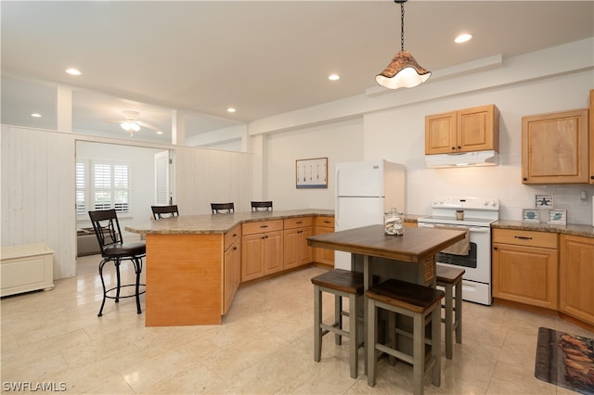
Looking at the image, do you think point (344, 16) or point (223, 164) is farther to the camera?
point (223, 164)

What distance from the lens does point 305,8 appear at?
98.8 inches

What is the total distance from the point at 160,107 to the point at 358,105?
11.2ft

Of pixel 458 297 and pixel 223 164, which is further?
pixel 223 164

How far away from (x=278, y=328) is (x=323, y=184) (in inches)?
128

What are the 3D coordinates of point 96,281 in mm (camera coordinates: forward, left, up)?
(4012, 2720, -1142)

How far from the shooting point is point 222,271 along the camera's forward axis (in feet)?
8.86

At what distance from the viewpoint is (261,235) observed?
3900 mm

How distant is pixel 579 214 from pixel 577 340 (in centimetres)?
137

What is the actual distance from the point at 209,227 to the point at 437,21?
2.81 meters

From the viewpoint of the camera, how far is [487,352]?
225 centimetres

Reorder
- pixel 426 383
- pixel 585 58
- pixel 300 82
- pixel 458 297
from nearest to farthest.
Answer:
pixel 426 383, pixel 458 297, pixel 585 58, pixel 300 82

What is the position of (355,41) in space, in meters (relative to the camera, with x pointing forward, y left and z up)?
(3.03, -0.60, 1.61)

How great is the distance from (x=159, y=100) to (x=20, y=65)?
5.54ft

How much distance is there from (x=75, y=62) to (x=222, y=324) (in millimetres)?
3461

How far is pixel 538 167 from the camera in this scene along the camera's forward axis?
10.1ft

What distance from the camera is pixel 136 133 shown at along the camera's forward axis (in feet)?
25.8

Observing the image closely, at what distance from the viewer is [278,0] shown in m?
2.41

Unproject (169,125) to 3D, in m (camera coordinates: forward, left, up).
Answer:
(6.85, 2.96, 1.67)

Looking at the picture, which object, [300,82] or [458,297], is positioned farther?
[300,82]

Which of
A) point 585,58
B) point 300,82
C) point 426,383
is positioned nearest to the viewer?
point 426,383

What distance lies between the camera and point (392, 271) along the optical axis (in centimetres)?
213

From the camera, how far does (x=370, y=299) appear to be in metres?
1.83
